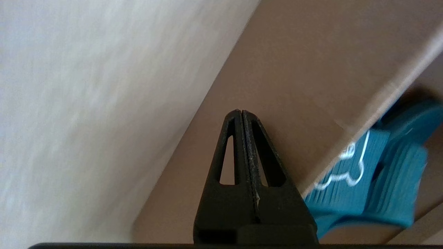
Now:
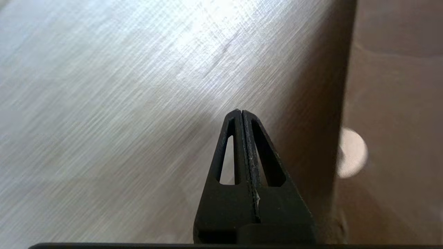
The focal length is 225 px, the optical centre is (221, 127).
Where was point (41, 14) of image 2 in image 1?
out of view
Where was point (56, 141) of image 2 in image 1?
out of view
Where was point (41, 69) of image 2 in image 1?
out of view
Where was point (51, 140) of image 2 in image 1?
out of view
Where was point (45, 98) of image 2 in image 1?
out of view
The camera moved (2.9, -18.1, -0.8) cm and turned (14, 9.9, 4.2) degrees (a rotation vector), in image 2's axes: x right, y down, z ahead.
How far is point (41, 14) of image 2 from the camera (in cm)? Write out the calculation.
Match in image 1: out of view, so can't triangulate
Depth: about 10.9 cm
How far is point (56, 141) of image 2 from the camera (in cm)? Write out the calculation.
Match in image 1: out of view, so can't triangulate
Depth: about 11.7 cm
